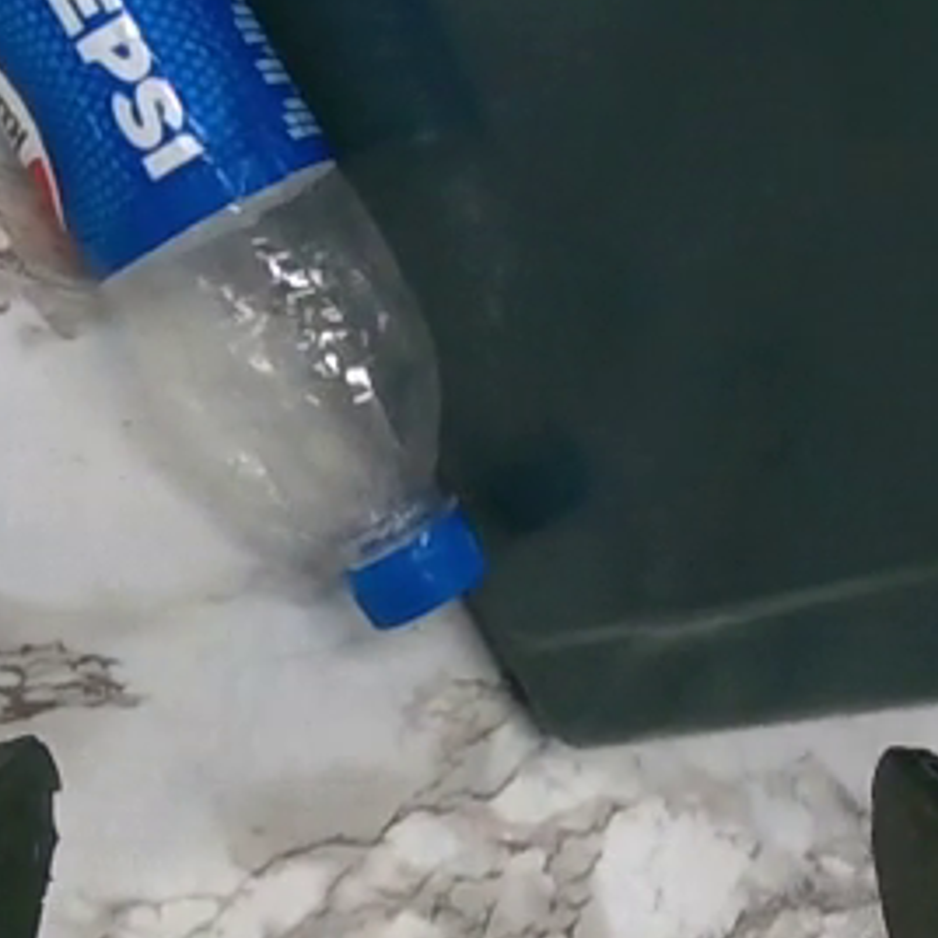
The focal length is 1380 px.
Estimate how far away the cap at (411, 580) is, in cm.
31.0
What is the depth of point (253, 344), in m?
0.286
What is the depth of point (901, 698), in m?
0.287
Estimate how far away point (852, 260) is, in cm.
24.1
